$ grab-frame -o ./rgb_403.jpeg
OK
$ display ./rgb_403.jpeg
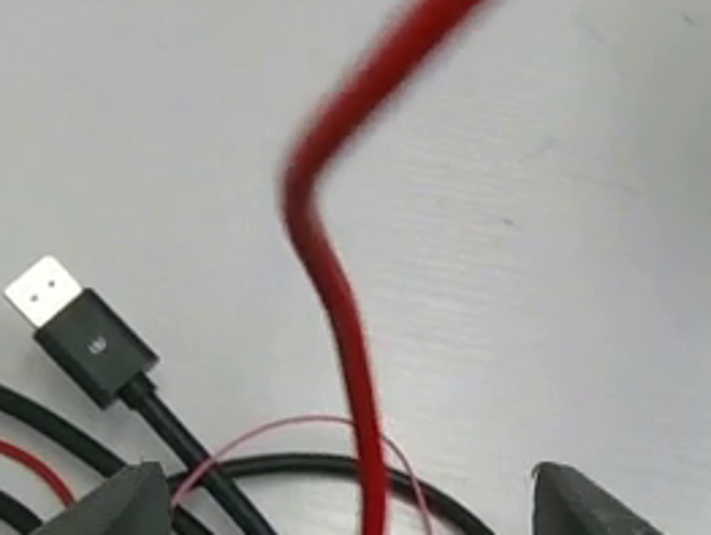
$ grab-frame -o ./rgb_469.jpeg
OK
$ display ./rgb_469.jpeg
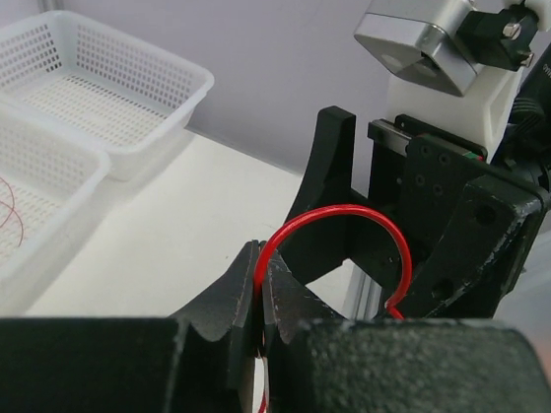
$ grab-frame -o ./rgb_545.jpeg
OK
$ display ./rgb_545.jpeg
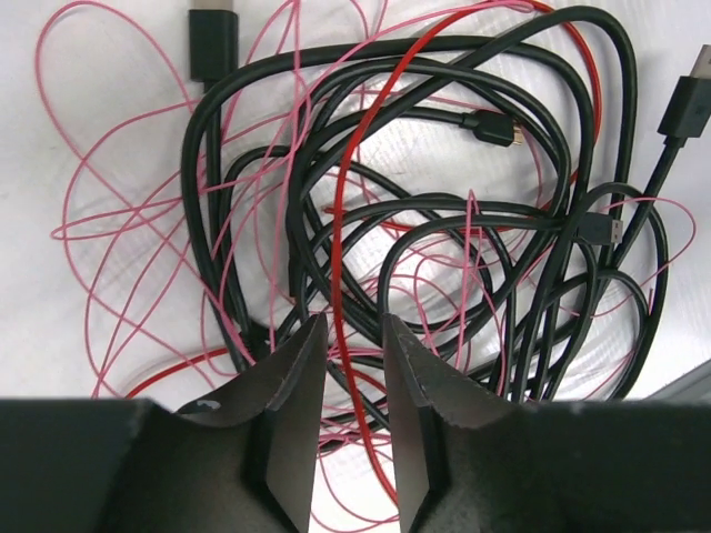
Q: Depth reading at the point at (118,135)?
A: 186mm
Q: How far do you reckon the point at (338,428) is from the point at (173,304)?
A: 112mm
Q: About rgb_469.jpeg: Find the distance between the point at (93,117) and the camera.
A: 676mm
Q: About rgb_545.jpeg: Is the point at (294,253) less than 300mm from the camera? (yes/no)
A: yes
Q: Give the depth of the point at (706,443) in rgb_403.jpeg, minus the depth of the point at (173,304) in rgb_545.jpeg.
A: 83mm
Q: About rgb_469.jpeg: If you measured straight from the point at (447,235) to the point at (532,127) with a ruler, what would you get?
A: 84mm
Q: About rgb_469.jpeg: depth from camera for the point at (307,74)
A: 648mm
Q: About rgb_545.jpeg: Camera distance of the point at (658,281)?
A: 263mm
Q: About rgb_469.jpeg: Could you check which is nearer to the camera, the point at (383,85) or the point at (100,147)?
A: the point at (100,147)
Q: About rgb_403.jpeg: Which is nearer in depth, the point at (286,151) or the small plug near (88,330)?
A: the small plug near (88,330)
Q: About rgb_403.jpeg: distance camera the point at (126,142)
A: 333mm
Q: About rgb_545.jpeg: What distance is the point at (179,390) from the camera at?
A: 229mm
